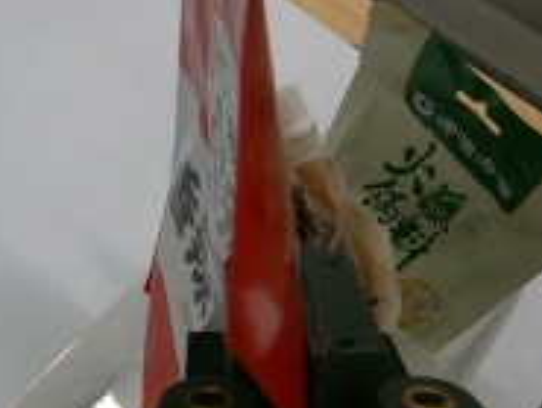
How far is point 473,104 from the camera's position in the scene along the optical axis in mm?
266

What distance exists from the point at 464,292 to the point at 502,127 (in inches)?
3.44

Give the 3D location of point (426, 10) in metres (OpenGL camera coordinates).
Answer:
(0.369, 0.461, -1.601)

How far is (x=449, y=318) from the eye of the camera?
1.038 ft

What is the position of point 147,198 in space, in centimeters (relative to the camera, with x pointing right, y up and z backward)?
(-7.8, 0.3, -39.7)

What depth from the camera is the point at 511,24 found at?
5.353ft

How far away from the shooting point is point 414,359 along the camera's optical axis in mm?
306

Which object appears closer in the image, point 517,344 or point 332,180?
point 332,180

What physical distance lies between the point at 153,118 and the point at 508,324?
0.869 feet

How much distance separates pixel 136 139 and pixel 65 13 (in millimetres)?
132

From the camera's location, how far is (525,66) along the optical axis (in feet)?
5.082

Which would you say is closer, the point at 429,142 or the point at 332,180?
the point at 332,180

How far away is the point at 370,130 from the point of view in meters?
0.322

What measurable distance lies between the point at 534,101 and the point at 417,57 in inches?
52.07

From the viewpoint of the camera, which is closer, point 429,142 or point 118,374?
point 429,142

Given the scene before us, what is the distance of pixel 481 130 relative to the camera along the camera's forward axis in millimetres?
272

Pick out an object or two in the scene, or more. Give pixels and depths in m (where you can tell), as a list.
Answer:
- red pouch [227, 124]
- beige pouch [440, 180]: 0.304 m

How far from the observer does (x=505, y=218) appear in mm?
286
